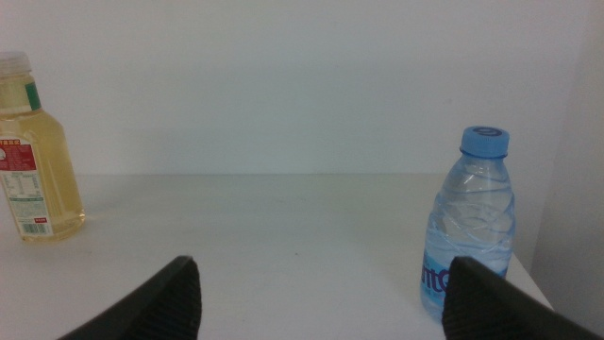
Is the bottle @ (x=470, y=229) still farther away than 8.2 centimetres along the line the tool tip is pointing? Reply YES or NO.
YES

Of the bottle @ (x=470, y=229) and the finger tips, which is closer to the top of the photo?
the bottle @ (x=470, y=229)

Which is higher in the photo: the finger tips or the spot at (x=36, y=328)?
the finger tips

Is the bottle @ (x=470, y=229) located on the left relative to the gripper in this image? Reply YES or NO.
NO

